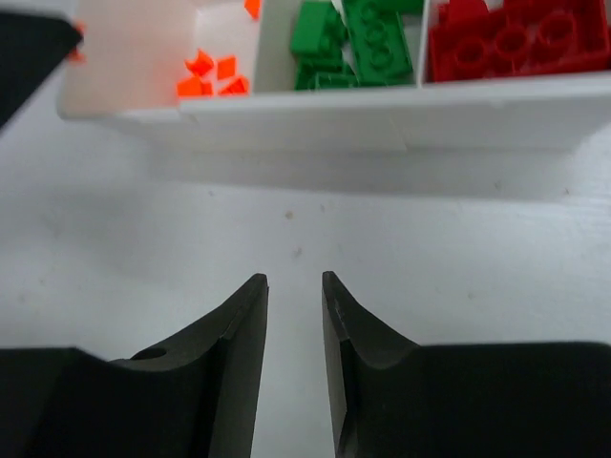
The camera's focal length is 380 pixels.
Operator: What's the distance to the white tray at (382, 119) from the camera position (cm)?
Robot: The white tray at (382, 119) sits about 17 cm away.
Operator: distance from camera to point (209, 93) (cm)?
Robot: It's about 29 cm away.
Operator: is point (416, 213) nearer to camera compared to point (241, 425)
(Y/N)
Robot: N.
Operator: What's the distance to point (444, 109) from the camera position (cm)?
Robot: I'd say 15 cm.
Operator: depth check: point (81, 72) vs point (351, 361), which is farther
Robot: Point (81, 72) sits farther back.
